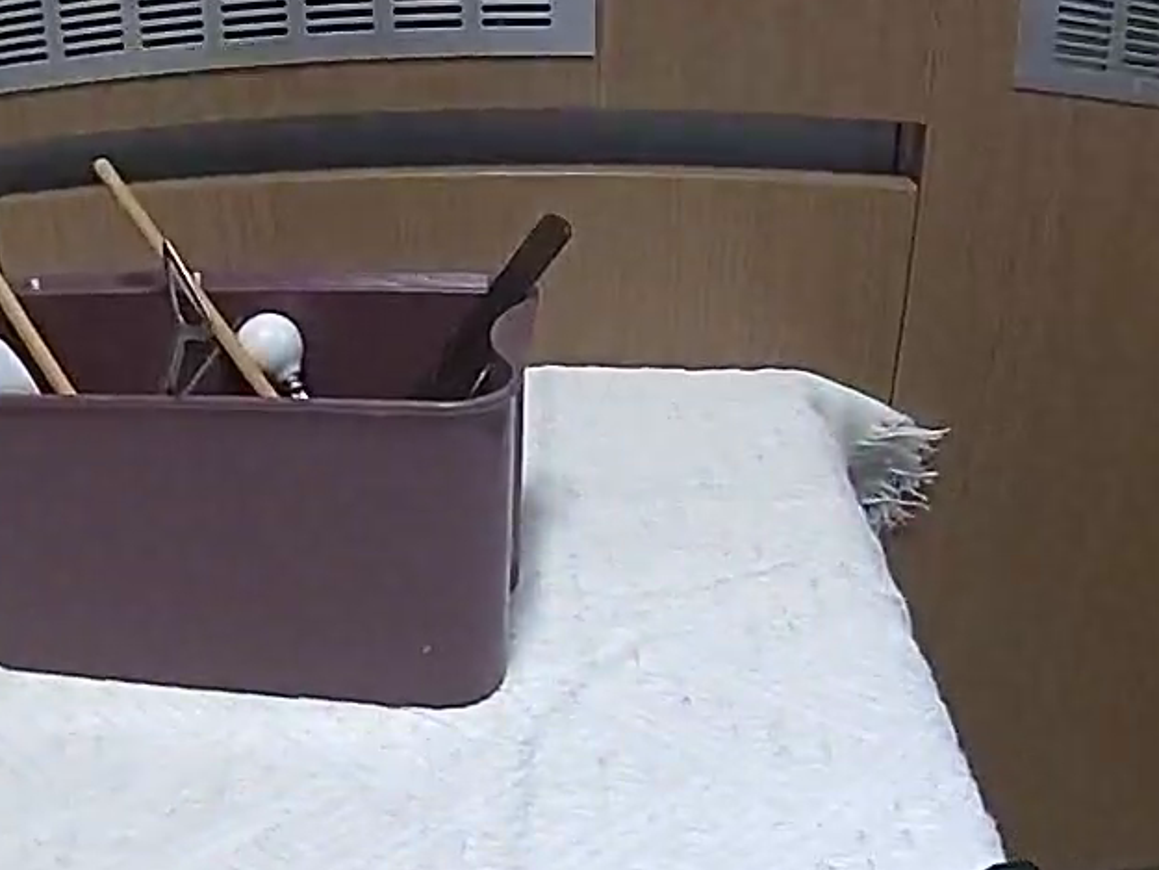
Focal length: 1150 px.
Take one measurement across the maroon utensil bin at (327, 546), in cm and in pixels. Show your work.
Actual size ≈ 12.8 cm
Edge pixels: (194, 685), (225, 276)
Size in pixels = √((225 - 194)² + (685 - 276)²) = 410 px
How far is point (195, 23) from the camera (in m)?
0.441
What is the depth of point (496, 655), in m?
0.334
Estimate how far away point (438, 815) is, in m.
0.301
